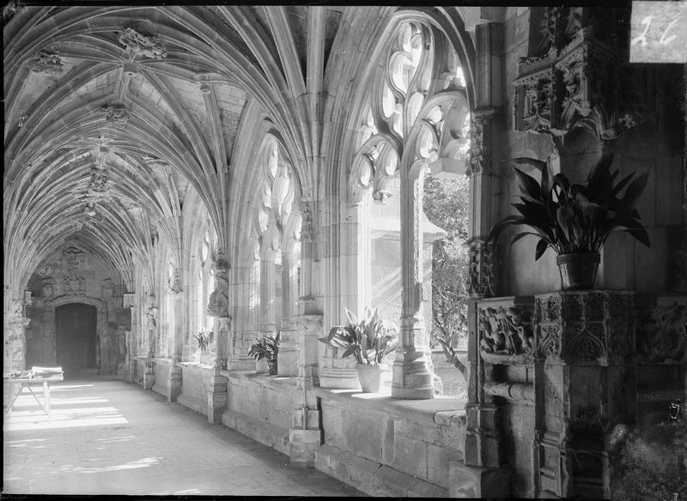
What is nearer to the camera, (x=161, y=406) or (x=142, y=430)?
(x=142, y=430)

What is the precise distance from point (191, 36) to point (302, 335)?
433 centimetres

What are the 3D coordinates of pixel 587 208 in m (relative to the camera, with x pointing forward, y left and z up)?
(3.67, -1.21, 0.21)

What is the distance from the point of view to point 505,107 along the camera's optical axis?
475cm

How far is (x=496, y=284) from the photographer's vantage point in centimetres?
461

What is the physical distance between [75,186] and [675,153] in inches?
696

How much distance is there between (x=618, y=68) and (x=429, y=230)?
3.28m

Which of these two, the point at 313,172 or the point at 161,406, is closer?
the point at 313,172

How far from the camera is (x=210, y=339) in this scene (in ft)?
48.5

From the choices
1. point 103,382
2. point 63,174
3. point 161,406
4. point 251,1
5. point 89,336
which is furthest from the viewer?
point 89,336

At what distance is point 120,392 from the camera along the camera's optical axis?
19.0 metres

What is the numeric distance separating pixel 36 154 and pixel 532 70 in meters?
10.8

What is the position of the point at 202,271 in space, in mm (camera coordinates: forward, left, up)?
(15758, 3016, -458)

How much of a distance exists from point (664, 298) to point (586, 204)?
2.19 ft

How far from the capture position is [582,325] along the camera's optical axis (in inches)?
146

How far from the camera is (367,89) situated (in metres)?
7.41

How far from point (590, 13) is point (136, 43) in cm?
752

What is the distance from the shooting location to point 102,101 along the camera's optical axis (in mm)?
12703

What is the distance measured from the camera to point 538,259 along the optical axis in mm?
3990

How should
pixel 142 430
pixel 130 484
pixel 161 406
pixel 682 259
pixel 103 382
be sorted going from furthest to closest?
pixel 103 382 > pixel 161 406 > pixel 142 430 > pixel 130 484 > pixel 682 259

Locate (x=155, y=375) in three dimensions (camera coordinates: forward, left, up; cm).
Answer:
(1923, 489, -327)

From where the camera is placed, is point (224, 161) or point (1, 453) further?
point (224, 161)

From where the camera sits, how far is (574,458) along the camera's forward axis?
372 centimetres
